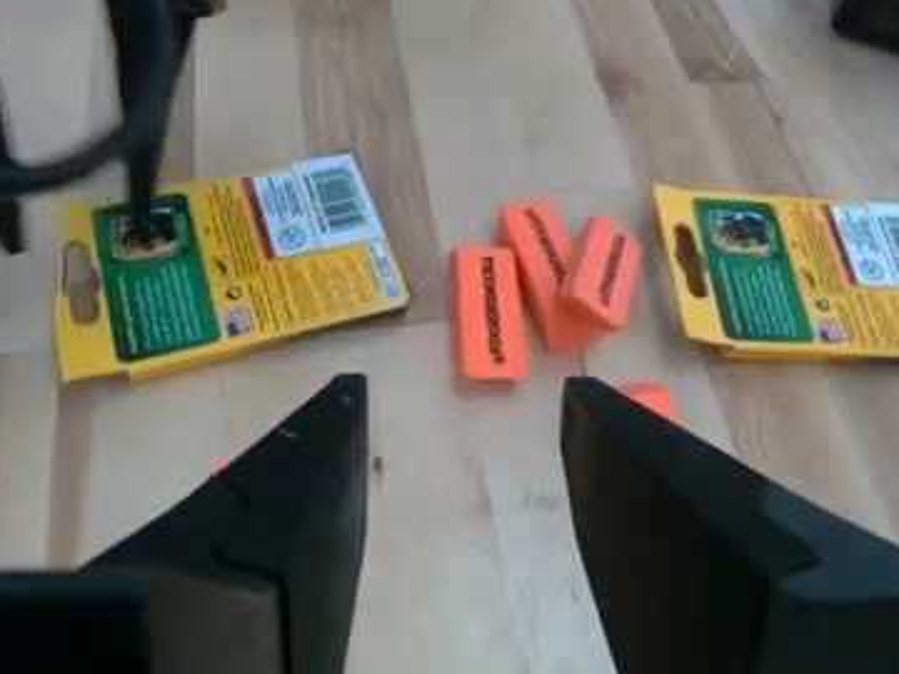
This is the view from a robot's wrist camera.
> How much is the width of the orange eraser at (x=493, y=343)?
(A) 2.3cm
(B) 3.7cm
(A)
